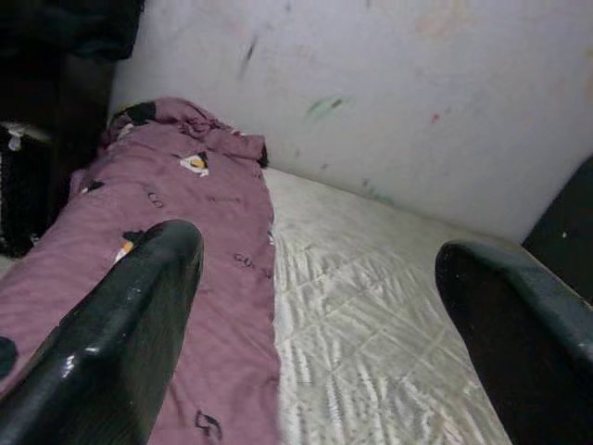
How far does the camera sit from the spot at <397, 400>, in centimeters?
62.8 cm

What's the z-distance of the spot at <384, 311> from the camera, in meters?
0.843 m

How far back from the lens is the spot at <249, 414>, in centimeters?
46.9 cm

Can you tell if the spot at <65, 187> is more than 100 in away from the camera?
nope

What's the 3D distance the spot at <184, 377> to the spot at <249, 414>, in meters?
0.098 m

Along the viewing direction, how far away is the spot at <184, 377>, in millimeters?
491 mm

